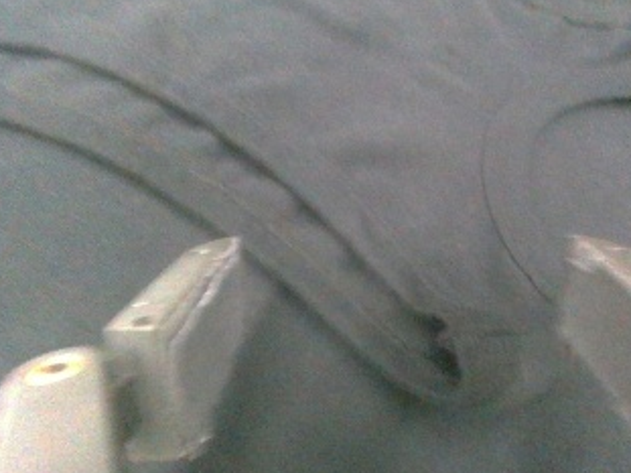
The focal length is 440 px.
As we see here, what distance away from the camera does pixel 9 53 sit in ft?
0.53

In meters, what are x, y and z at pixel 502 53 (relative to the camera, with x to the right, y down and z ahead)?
(0.081, -0.079, 0.183)

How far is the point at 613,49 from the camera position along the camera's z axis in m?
0.19

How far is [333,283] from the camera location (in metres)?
0.12

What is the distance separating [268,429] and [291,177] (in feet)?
0.24

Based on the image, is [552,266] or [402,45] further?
[402,45]

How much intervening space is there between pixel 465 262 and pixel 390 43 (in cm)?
9.9

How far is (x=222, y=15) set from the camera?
0.17 m

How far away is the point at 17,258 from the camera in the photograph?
0.389ft

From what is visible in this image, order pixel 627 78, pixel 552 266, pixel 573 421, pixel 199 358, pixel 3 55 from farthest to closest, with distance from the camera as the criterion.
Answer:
pixel 627 78, pixel 3 55, pixel 552 266, pixel 573 421, pixel 199 358

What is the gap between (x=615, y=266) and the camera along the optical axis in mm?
78

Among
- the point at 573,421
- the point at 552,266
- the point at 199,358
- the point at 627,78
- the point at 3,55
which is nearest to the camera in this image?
the point at 199,358

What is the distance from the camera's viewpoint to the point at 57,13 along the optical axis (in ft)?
0.55

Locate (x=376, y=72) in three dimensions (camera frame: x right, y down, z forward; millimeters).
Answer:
(24, -65, 173)

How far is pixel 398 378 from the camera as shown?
11.1cm

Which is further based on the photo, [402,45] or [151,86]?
[402,45]

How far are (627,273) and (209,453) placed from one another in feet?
0.30

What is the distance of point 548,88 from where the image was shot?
0.583 feet

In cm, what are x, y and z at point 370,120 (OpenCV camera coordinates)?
(2.1, -4.3, 16.2)

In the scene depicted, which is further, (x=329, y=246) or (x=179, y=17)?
(x=179, y=17)

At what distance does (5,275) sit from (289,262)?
0.07 meters

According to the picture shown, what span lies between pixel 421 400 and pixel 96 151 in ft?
0.39

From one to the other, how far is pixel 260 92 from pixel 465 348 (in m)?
0.11
